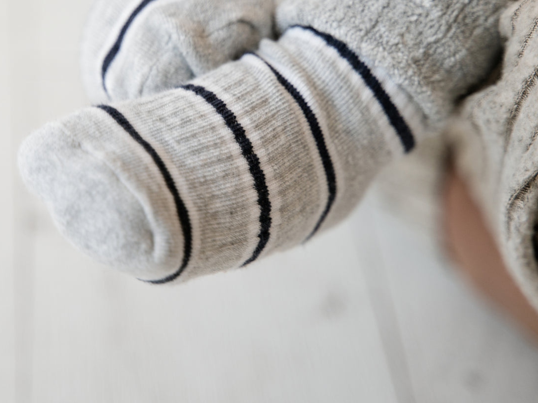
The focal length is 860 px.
Say the depth of the sock cuff seen at (405, 6). Report lengths in inches. 9.1
longest dimension the sock toe seen at (91, 199)
Report lengths in inches. 1.7
